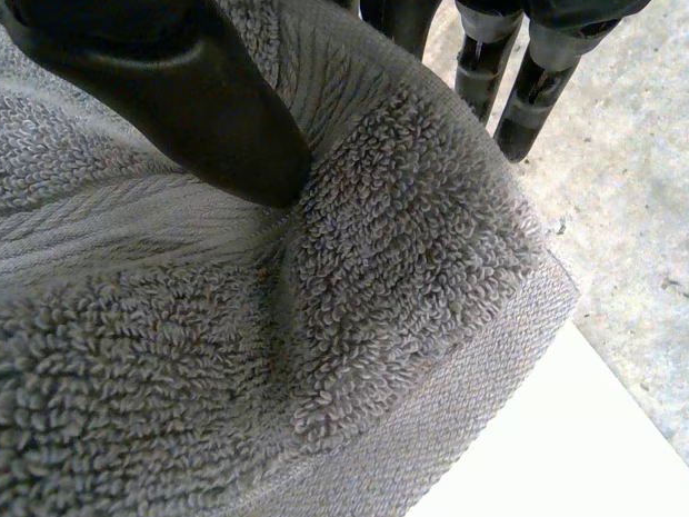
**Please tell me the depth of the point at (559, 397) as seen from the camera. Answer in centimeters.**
About 39.8 cm.

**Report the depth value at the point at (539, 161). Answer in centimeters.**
About 52.2 cm.

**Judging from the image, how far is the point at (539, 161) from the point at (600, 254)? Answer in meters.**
About 0.127 m.

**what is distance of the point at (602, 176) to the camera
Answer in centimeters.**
About 49.0 cm.

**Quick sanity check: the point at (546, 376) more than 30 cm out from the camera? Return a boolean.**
True

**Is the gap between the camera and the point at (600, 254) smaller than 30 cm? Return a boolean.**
False

